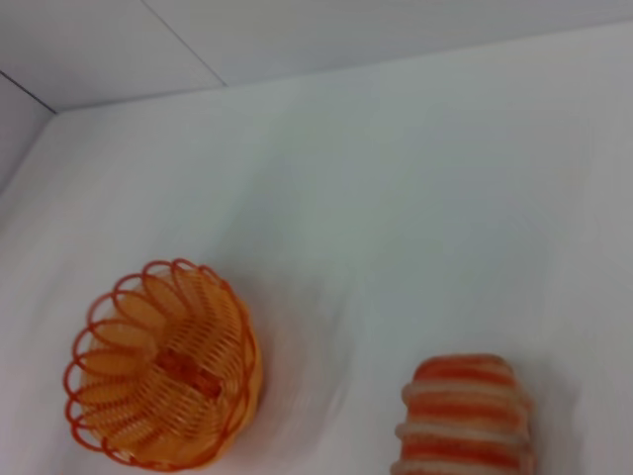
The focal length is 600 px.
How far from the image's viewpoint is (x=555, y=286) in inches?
12.43

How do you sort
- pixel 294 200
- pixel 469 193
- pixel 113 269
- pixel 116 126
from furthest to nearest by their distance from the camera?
pixel 116 126
pixel 113 269
pixel 294 200
pixel 469 193

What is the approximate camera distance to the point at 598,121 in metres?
0.35

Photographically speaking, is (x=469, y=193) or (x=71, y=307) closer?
(x=469, y=193)

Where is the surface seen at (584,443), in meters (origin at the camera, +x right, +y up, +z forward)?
(0.117, -0.092, 0.271)

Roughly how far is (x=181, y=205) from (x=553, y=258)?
1.183ft

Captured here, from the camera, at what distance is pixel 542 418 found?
0.939 ft

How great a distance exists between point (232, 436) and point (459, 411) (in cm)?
14.9

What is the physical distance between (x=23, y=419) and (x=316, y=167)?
1.129 feet

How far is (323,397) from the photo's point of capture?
36.3 cm

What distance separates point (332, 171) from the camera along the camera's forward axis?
18.44 inches

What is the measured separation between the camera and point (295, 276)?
16.96 inches

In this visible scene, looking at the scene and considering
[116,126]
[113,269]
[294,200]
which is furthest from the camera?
[116,126]

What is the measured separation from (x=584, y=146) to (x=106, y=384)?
0.35m

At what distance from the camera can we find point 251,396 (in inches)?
14.39

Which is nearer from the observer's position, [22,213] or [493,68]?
[493,68]

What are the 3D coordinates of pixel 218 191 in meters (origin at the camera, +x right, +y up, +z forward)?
(-0.096, 0.043, 0.547)

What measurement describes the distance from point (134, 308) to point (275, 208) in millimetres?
134

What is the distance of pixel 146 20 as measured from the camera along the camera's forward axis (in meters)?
0.55

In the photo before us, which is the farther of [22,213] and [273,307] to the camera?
[22,213]

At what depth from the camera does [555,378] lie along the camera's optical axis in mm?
292

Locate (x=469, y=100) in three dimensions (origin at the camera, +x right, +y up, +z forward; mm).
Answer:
(102, 97, 421)

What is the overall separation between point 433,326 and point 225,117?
359mm
